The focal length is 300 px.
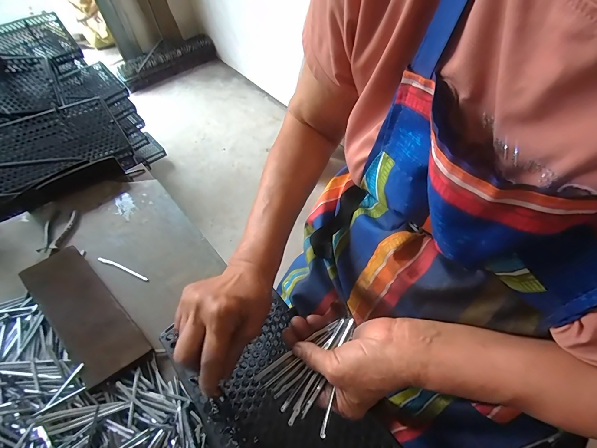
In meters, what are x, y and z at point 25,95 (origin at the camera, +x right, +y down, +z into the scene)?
(-0.634, -0.299, 0.692)

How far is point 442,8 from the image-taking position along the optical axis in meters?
0.180

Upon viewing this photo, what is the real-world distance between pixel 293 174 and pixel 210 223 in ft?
2.961

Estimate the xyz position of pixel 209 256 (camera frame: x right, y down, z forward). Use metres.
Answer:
(-0.157, 0.058, 0.524)

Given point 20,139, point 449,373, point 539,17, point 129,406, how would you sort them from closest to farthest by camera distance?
1. point 539,17
2. point 449,373
3. point 129,406
4. point 20,139

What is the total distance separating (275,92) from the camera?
6.145 ft

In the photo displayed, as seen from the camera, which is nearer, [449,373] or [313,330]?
[449,373]

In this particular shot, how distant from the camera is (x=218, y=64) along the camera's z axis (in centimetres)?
192.1

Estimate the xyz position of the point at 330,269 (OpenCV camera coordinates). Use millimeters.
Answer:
(48, 69, 450)

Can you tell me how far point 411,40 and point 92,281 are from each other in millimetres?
558

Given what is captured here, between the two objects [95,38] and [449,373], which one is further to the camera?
[95,38]

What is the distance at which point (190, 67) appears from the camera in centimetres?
185.3

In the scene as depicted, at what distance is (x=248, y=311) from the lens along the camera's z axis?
0.950 feet

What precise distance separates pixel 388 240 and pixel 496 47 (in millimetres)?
177

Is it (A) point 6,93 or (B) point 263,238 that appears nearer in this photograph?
(B) point 263,238

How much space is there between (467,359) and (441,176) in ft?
0.523

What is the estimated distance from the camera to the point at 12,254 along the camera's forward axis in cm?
54.2

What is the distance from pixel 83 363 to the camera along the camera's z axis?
0.398 meters

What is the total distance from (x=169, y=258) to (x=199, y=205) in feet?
2.499

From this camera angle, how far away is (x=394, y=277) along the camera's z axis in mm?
299

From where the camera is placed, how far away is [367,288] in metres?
0.353

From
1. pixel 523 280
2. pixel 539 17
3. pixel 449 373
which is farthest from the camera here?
pixel 449 373

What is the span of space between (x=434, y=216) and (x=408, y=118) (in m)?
0.079
